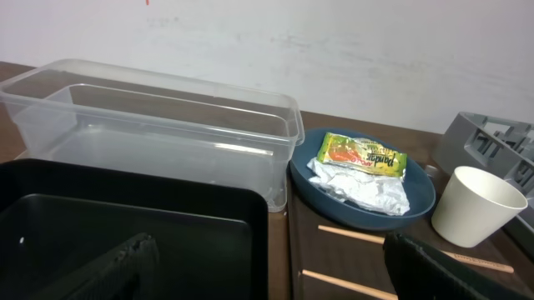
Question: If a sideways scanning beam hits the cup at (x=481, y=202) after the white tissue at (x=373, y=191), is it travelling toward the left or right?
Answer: right

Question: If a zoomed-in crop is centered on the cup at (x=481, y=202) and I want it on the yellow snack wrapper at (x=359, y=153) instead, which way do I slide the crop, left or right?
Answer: left

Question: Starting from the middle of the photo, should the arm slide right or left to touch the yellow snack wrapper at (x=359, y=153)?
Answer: right

